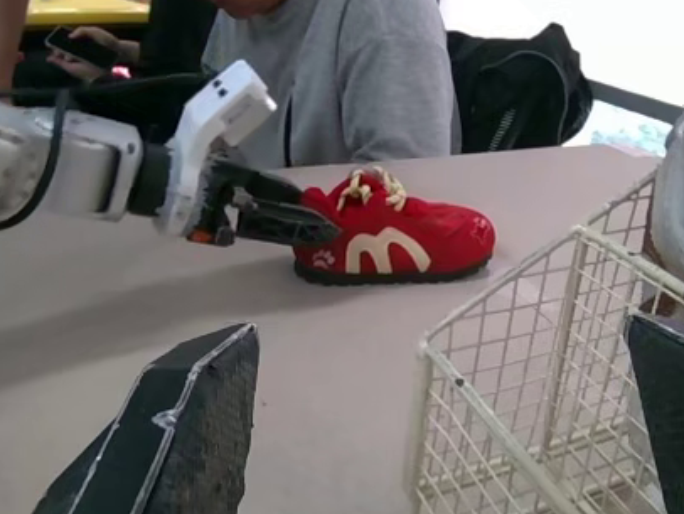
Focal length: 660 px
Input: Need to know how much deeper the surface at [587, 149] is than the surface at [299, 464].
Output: I'd say 0.498 m.
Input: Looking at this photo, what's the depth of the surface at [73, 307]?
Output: About 0.448 m.
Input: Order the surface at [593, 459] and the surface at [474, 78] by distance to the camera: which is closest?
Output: The closer one is the surface at [593, 459].
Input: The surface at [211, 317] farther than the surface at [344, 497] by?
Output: Close to 0.136 m.
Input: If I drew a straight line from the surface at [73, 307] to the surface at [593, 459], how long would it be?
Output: About 0.335 m.
